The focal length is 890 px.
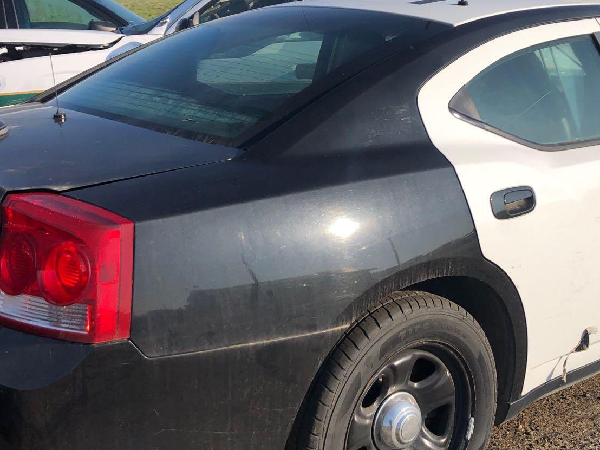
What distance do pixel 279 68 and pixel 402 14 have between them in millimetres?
503

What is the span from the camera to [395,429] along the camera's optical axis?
2597mm

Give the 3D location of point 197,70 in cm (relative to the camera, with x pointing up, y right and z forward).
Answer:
(54, -36, 315)

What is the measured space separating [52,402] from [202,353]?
353mm

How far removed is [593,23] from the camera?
10.8 feet

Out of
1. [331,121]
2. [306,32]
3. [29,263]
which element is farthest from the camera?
[306,32]

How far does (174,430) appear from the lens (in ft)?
7.15

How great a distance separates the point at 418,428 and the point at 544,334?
578 mm

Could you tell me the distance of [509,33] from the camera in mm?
3011

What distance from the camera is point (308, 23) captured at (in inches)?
130

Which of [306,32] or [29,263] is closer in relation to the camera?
[29,263]

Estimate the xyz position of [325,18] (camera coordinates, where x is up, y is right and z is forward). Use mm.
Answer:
(761, 94, 3292)

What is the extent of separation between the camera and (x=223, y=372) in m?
2.20

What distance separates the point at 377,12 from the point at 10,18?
6.97 m

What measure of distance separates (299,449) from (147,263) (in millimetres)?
666

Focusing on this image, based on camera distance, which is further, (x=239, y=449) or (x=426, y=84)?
(x=426, y=84)

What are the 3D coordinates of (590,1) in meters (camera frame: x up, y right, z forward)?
(0.89, 1.15, 3.49)

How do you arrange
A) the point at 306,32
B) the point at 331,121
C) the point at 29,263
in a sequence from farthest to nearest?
1. the point at 306,32
2. the point at 331,121
3. the point at 29,263

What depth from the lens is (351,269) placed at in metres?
2.33

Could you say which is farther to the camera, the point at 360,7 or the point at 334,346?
the point at 360,7

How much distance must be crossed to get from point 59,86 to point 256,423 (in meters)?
1.85

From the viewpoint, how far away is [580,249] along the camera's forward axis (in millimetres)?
2903

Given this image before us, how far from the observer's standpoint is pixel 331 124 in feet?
8.34
